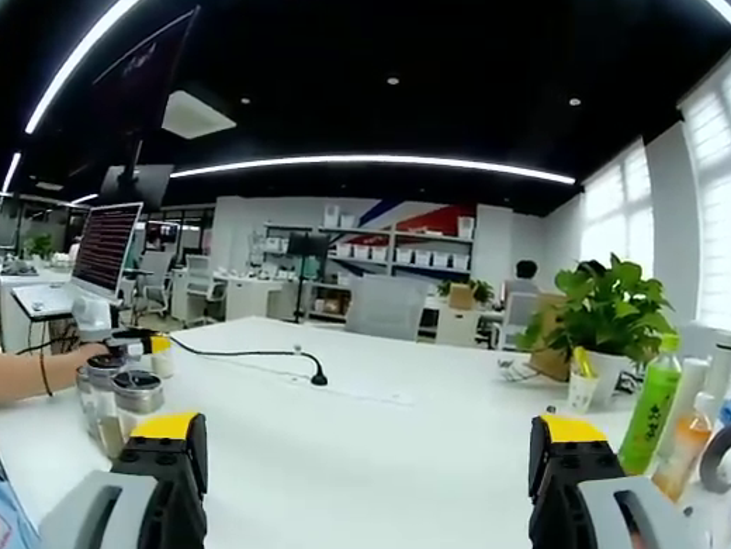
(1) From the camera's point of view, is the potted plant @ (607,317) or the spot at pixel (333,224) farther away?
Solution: The spot at pixel (333,224)
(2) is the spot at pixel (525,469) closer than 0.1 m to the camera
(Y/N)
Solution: N
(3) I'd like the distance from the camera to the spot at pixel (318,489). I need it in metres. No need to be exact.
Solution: About 0.3 m
